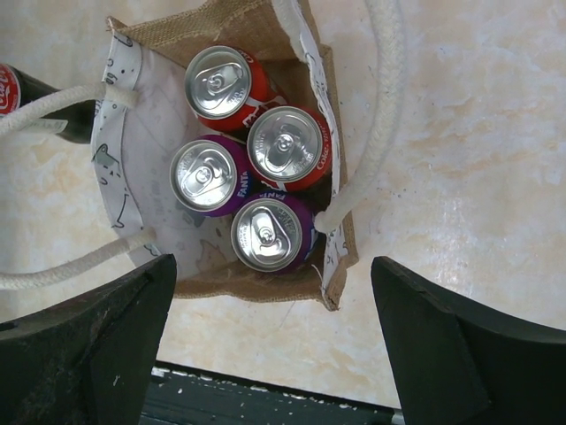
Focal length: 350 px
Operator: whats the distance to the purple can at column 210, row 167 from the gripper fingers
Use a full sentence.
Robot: The gap between the jaw tips and the purple can at column 210, row 167 is about 13.4 centimetres.
